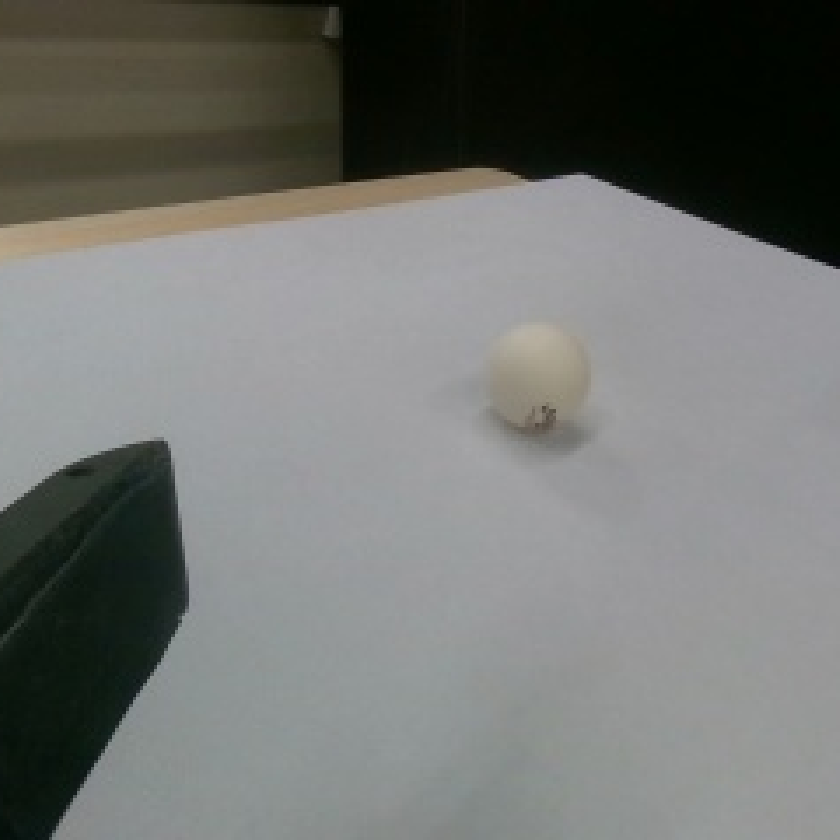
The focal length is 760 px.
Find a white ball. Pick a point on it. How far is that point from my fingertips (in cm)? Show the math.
Where the fingertips would meet: at (530, 471), depth ≈ 11.4 cm
White ball: at (540, 358), depth ≈ 27.3 cm
Ahead = object depth - fingertip depth = 27.3 - 11.4 = 15.9 cm
Right of the fingertips ≈ 1.7 cm
Down from the fingertips ≈ -3.0 cm
Total distance = √(ahead² + right² + down²) = √(15.9² + 1.7² + (-3.0)²) = 16.3 cm
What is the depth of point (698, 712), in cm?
19.5
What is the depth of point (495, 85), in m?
1.184
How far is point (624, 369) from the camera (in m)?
0.349
